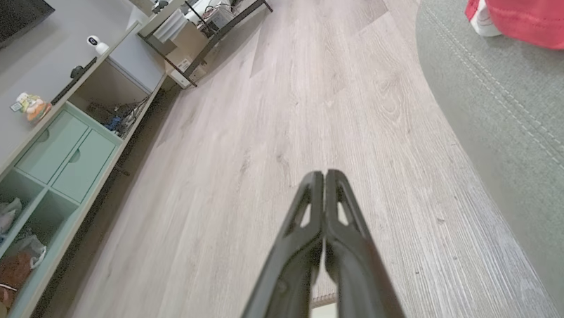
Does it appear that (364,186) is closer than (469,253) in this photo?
No

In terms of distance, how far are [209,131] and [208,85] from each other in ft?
2.086

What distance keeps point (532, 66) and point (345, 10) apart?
4.584 feet

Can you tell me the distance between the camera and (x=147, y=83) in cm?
224.7

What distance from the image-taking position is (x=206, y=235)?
112.6cm

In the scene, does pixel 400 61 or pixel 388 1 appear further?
pixel 388 1

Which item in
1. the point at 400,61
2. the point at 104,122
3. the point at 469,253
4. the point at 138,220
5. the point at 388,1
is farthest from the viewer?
the point at 104,122

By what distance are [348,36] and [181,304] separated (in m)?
1.034

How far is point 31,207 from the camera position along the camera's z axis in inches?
59.81

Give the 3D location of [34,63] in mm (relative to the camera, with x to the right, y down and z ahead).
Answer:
(-1423, -553, 2129)

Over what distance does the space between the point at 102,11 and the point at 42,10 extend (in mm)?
542

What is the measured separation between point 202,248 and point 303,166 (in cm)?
39.3

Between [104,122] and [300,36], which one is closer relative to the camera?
[300,36]

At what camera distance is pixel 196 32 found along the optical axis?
7.972 ft

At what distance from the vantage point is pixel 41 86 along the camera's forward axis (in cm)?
210.3

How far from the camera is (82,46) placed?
2453 mm

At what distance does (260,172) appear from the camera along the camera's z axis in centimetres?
112.8

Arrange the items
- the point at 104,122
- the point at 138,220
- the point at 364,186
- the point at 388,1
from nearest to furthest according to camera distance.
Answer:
the point at 364,186
the point at 388,1
the point at 138,220
the point at 104,122

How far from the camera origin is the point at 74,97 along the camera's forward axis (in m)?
2.237

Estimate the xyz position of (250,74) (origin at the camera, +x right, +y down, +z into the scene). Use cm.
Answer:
(-15.7, -42.8, 177.9)

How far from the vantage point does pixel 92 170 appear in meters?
1.746

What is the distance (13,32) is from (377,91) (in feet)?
6.947

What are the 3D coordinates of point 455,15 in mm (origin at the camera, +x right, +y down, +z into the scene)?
(174, -143, 324)
